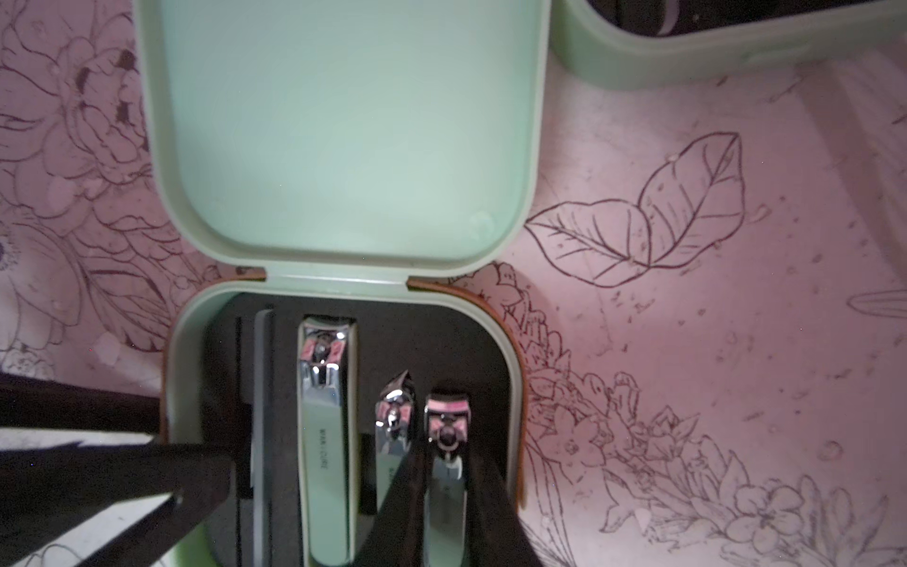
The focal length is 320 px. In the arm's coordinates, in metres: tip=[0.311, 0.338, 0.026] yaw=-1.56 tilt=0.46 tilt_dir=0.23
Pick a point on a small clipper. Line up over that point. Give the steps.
Small clipper: pixel (445, 417)
Where the gripper would land: (448, 458)
Error right in the picture ≈ -0.001 m
Error up in the picture ≈ 0.013 m
Picture right, in the arm's axes = (cos(yaw), sin(yaw)) = (cos(-1.56), sin(-1.56)) = (0.011, -1.000)
Picture up, in the arm's axes = (-sin(yaw), cos(yaw)) = (1.000, 0.011)
Move = error right · picture right + error up · picture up = -0.001 · (0.011, -1.000) + 0.013 · (1.000, 0.011) = (0.013, 0.001) m
Target = tip + move = (0.311, 0.338) + (0.013, 0.001) = (0.324, 0.339) m
Distance to move = √(0.013² + 0.001²) = 0.013 m
Lined up already (within 0.02 m)? 0.013 < 0.02, so yes
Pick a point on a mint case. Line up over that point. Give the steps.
Mint case: pixel (344, 147)
Where the gripper would land: (448, 458)
Error right in the picture ≈ -0.028 m
Error up in the picture ≈ 0.084 m
Picture right, in the arm's axes = (cos(yaw), sin(yaw)) = (cos(-1.56), sin(-1.56)) = (0.011, -1.000)
Picture up, in the arm's axes = (-sin(yaw), cos(yaw)) = (1.000, 0.011)
Move = error right · picture right + error up · picture up = -0.028 · (0.011, -1.000) + 0.084 · (1.000, 0.011) = (0.084, 0.029) m
Target = tip + move = (0.311, 0.338) + (0.084, 0.029) = (0.395, 0.367) m
Distance to move = √(0.084² + 0.029²) = 0.089 m
Lined up already (within 0.02 m)? 0.089 ≥ 0.02, so no
